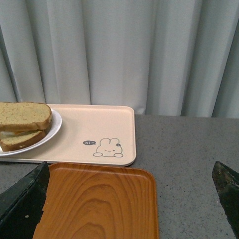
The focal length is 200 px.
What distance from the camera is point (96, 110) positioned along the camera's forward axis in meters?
0.631

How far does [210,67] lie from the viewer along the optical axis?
562 mm

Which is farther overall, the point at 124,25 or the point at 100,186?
the point at 124,25

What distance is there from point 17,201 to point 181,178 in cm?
38.0

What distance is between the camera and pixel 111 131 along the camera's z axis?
1.758 ft

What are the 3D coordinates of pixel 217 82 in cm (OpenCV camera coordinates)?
(27.9, -10.6, 57.7)

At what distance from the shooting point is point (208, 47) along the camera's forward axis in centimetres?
54.1

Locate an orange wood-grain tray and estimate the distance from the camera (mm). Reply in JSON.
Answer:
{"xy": [98, 203], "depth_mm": 341}

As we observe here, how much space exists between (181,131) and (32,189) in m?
0.511

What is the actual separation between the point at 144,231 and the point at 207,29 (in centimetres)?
49.9

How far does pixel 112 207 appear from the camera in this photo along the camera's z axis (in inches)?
13.19

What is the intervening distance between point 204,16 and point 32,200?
0.580 meters

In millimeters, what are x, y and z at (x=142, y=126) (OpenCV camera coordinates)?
(64, 19, 566)

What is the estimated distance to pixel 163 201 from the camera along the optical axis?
0.352 metres

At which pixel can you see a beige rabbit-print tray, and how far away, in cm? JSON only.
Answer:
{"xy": [101, 127], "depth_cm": 55.4}

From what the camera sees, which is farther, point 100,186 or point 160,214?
point 100,186

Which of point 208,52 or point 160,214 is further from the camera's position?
point 208,52

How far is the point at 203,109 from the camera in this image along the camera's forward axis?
0.625 m

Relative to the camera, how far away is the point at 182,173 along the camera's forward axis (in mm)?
413
